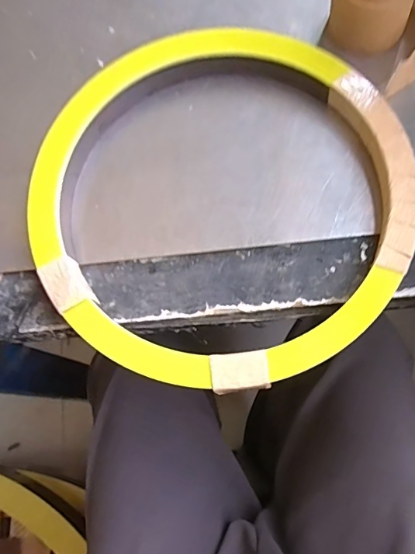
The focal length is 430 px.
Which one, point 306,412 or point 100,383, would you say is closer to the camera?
point 306,412

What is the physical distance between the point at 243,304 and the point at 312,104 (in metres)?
0.144

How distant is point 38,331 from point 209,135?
0.162 m

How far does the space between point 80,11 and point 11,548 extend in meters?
0.861

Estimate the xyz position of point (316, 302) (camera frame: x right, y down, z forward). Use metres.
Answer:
(0.065, 0.016, 0.251)

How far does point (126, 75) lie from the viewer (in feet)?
0.982

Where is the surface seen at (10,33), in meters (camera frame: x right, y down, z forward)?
(-0.128, -0.159, 0.348)

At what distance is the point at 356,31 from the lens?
0.295m

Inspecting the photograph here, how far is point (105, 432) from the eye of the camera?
0.469 meters

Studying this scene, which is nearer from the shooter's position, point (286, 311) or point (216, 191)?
point (286, 311)

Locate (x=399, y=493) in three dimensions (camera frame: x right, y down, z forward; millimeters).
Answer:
(178, 201, 357)

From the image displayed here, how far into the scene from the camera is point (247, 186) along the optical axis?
0.284 metres

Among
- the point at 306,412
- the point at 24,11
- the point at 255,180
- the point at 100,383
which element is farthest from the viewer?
the point at 100,383

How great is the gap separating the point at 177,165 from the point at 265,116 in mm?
67

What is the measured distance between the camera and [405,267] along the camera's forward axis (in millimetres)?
231

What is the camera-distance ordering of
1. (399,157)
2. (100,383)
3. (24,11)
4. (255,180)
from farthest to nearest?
(100,383), (24,11), (255,180), (399,157)

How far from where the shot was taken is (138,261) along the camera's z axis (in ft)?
0.916

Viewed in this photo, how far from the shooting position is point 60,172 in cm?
29.0

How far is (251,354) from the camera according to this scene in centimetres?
22.8

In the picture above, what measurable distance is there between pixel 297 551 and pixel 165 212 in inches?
13.23

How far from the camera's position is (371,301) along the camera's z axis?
0.747 ft

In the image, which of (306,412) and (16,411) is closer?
(306,412)

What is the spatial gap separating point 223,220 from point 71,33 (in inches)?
6.92
